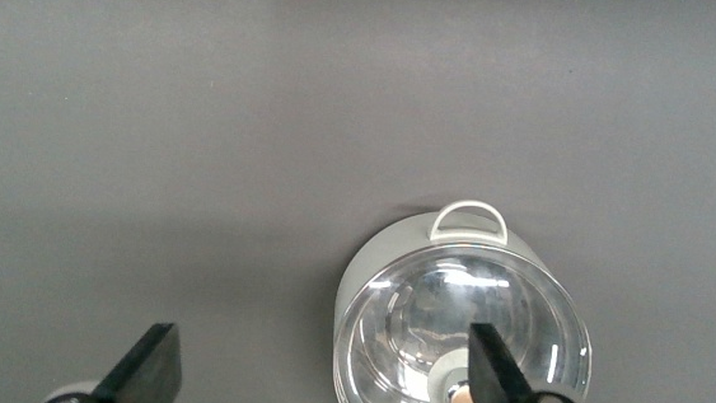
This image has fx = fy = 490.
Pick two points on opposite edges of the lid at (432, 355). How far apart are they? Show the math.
Physical span ~ 23.4 cm
Edges: (340, 402), (564, 290)
Apparent span = sqrt((564 - 340)**2 + (402 - 290)**2) = 250 px
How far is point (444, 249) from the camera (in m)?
0.45
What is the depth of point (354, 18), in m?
0.55
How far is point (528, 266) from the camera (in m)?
0.45
